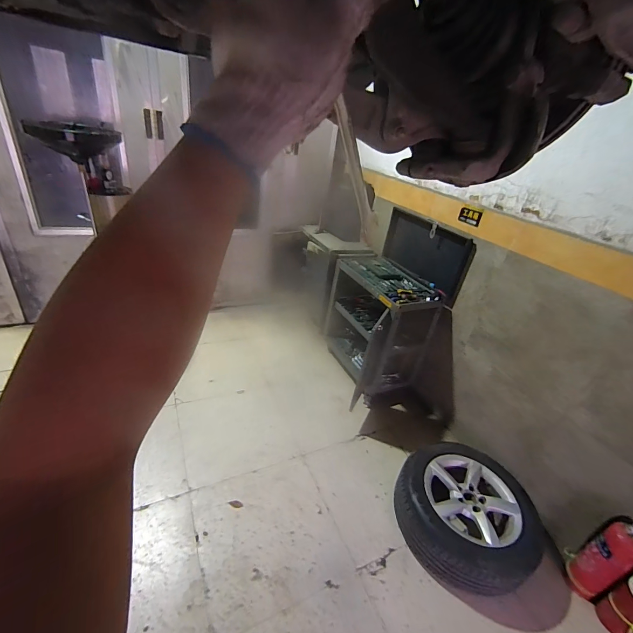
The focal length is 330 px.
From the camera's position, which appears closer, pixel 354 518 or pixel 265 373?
pixel 354 518

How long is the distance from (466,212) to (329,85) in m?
2.027

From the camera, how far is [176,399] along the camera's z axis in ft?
6.942

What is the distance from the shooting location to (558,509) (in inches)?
65.60

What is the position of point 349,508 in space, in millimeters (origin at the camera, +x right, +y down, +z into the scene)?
(162, 952, 1613)

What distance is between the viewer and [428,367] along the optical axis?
2191 millimetres

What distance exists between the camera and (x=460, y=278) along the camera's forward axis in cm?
204.4

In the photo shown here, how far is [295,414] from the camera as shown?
2093 mm

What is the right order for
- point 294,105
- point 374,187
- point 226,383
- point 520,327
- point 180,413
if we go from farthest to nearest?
1. point 374,187
2. point 226,383
3. point 180,413
4. point 520,327
5. point 294,105

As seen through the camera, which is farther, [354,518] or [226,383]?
[226,383]

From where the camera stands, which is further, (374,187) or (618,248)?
(374,187)

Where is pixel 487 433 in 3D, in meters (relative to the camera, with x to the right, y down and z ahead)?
(1.024, 0.702, 1.948)

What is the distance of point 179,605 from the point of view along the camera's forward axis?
1.248 m

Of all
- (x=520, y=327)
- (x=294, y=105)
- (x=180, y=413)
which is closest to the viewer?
(x=294, y=105)

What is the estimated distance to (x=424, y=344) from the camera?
2170 mm

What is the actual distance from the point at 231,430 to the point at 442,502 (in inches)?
46.76

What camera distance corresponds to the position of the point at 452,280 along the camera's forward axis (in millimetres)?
2088

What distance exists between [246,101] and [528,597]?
1930 millimetres

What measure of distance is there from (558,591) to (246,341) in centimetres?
225.5

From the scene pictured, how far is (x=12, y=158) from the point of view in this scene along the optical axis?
2.062 m

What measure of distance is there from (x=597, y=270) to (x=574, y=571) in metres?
1.270

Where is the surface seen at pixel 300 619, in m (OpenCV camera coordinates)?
(-0.061, 1.164, 1.250)

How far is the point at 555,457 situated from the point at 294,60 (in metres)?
2.095
